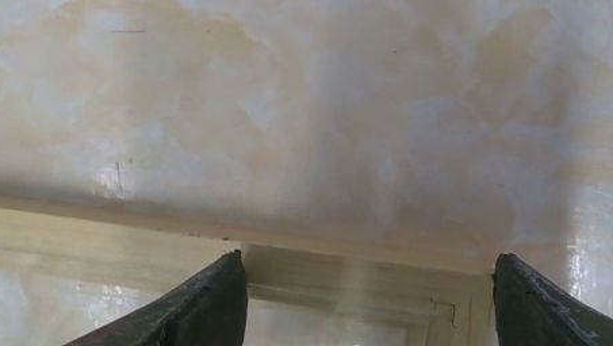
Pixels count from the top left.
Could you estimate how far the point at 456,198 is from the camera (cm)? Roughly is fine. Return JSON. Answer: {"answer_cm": 15}
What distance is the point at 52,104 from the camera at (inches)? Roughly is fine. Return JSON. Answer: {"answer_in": 7}
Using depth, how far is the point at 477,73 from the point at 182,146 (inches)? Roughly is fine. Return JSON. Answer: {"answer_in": 3}
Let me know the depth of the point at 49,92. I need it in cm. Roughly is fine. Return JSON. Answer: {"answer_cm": 18}
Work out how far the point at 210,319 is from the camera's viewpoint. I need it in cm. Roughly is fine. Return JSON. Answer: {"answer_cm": 12}
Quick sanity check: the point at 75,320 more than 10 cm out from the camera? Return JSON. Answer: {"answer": true}
